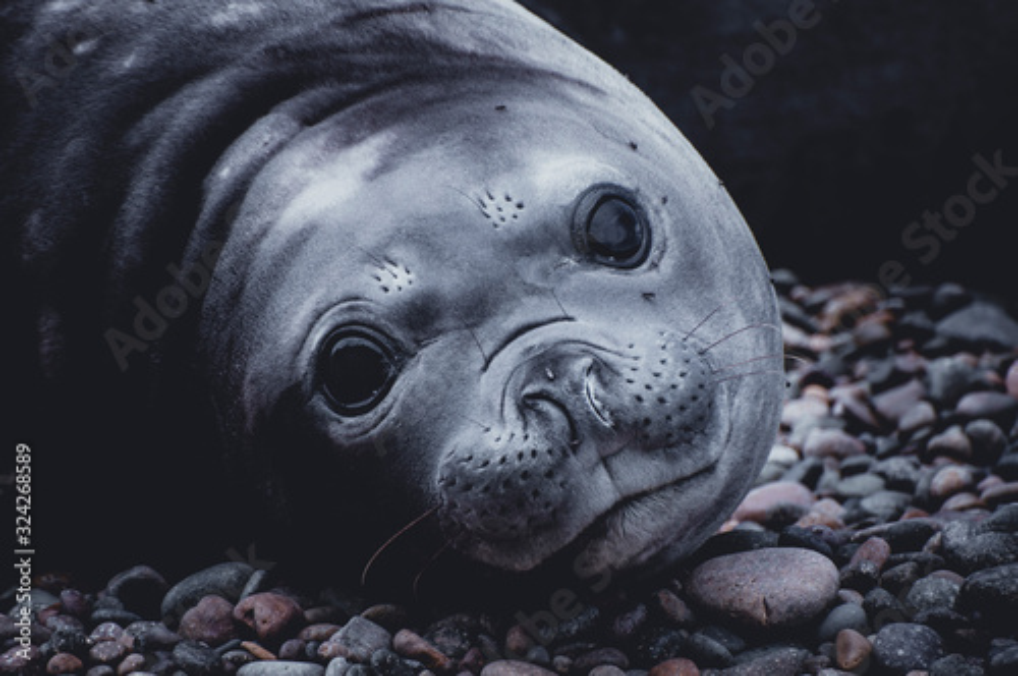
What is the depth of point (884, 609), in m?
2.720
